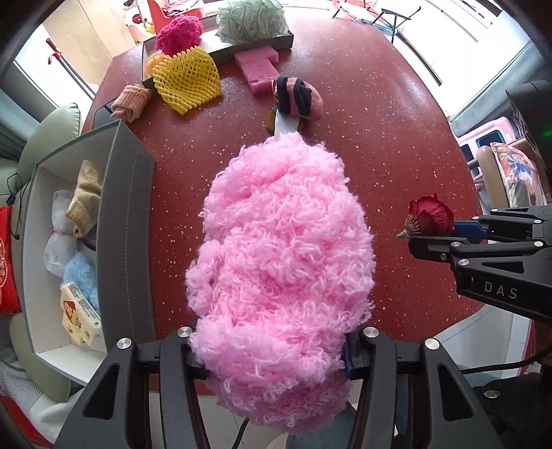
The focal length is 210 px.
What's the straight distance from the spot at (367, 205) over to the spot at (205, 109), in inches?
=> 10.5
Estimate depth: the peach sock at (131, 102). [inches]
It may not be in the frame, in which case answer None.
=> 8.6
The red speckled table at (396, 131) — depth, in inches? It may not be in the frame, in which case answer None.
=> 10.7
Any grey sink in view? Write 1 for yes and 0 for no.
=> 0
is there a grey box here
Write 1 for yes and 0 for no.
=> 1
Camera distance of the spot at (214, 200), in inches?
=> 3.5
